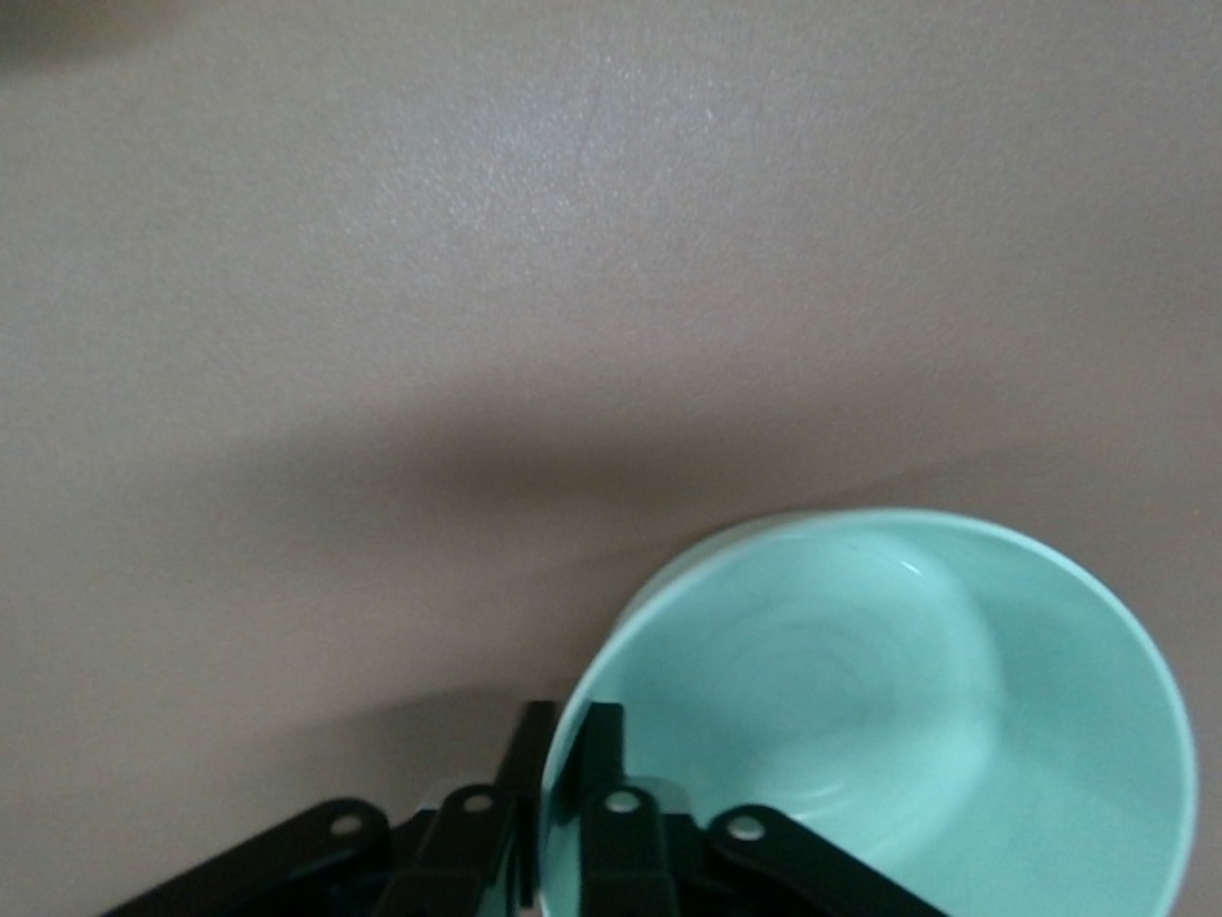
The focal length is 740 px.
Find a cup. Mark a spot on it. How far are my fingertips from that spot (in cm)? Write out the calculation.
Where the fingertips would meet: pixel (570, 746), depth ≈ 16.4 cm
Cup: pixel (909, 679), depth ≈ 17.2 cm
Ahead = object depth - fingertip depth = 17.2 - 16.4 = 0.8 cm
Right of the fingertips ≈ 7.9 cm
Down from the fingertips ≈ -1.3 cm
Straight-line distance = √(ahead² + right² + down²) = √(0.8² + 7.9² + (-1.3)²) = 8.0 cm
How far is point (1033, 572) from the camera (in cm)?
14.7
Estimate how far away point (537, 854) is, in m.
0.128
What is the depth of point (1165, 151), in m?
0.144
